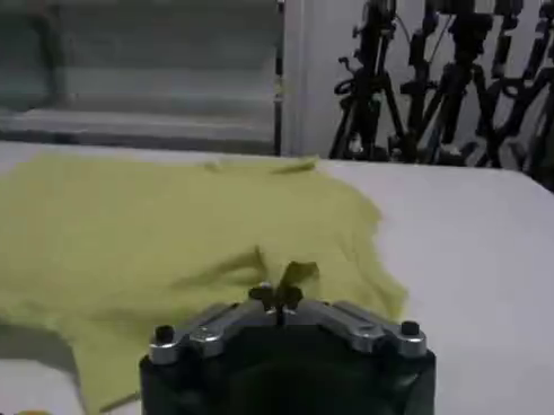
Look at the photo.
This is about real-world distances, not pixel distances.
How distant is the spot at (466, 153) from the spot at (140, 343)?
Approximately 124.8 centimetres.

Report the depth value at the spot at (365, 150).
Approximately 107.2 centimetres.

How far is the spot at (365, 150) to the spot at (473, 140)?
Approximately 46.0 centimetres.

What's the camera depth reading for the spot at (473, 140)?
Approximately 127.1 centimetres.

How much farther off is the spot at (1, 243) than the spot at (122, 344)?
Approximately 11.1 centimetres.

